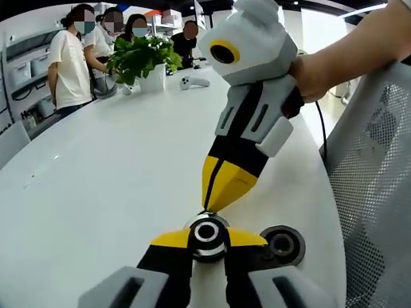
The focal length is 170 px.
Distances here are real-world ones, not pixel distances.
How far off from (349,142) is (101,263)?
34.4 cm

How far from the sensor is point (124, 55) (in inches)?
22.74

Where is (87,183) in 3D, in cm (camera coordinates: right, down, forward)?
(-19.3, 4.7, 22.1)

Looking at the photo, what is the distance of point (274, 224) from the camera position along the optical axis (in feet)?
0.461

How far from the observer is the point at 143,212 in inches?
6.72

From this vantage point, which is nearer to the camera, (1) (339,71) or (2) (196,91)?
(1) (339,71)

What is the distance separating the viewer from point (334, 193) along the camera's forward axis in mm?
179

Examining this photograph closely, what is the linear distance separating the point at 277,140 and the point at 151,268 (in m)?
0.117

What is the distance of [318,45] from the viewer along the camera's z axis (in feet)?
11.834

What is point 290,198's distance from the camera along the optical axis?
16.3 centimetres

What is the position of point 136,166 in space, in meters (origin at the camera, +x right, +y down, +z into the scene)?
(-0.107, 0.020, 0.246)

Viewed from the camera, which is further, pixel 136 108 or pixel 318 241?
pixel 136 108

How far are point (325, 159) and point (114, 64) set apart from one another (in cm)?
81.8

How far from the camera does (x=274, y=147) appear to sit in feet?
0.397

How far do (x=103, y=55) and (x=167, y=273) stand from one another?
175.0 cm

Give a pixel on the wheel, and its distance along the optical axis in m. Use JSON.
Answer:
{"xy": [207, 234], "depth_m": 0.114}

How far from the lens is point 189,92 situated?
621 millimetres

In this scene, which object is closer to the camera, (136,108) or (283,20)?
(136,108)
